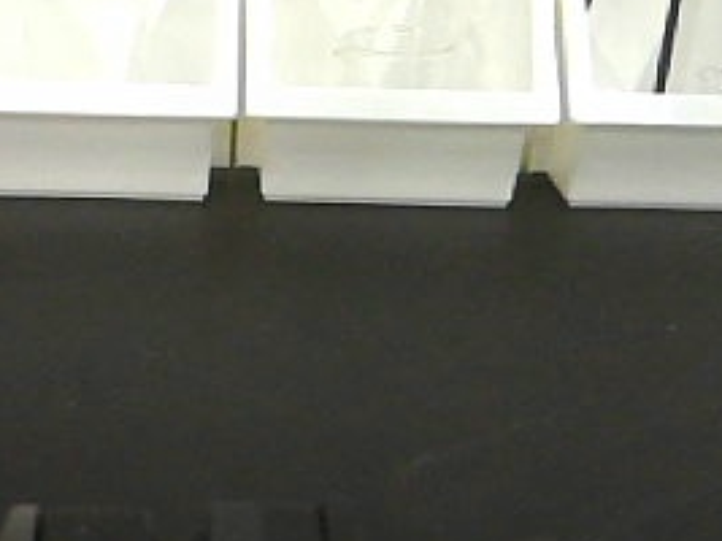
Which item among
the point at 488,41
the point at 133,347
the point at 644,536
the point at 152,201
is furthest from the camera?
the point at 488,41

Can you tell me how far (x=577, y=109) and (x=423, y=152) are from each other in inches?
3.01

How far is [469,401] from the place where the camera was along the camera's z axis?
0.52 meters

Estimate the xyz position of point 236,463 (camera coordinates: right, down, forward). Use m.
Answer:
(-0.043, 0.067, 0.463)

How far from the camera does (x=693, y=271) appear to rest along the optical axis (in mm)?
651

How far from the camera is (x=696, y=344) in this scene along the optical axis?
58.2 centimetres

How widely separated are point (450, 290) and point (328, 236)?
7.5 cm

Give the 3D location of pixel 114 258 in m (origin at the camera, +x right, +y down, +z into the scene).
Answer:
(-0.113, -0.005, 0.610)

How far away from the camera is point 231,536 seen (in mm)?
106

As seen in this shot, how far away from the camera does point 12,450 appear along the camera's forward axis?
18.01 inches

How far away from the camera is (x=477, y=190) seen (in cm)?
70.1

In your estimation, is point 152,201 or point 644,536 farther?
point 152,201

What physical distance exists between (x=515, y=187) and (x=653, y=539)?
31.3 centimetres

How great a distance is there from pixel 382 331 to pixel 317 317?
0.03 metres

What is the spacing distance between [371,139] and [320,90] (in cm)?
4.0

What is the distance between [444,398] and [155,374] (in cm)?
11.1

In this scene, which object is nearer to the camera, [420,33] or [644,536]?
[644,536]

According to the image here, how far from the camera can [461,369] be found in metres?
0.54

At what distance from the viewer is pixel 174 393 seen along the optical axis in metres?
0.50

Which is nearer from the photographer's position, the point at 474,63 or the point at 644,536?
the point at 644,536

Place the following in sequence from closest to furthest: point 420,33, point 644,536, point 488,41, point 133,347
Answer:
point 644,536 → point 133,347 → point 488,41 → point 420,33

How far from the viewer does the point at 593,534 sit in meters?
0.45

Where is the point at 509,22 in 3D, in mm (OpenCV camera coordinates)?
(77, -130, 723)
